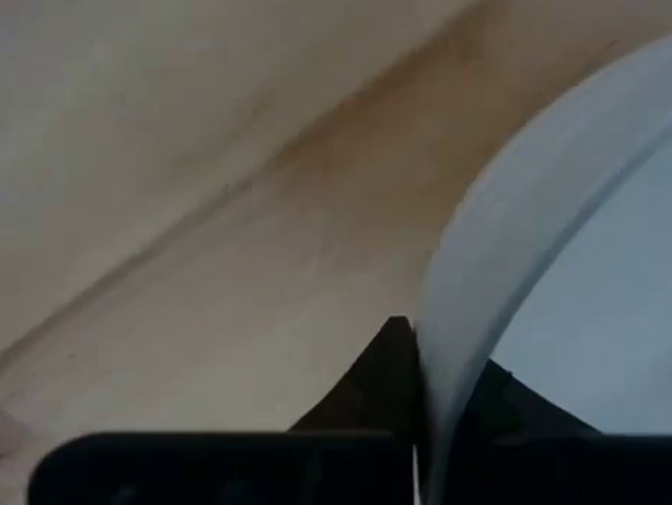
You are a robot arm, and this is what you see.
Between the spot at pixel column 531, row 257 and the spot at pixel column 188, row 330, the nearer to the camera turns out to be the spot at pixel column 531, row 257.
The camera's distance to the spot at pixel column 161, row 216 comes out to 13.7 cm.
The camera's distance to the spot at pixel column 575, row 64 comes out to 12.4 cm.
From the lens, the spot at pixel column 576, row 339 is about 12.3 cm away.
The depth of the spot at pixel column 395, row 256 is 14.7 cm.
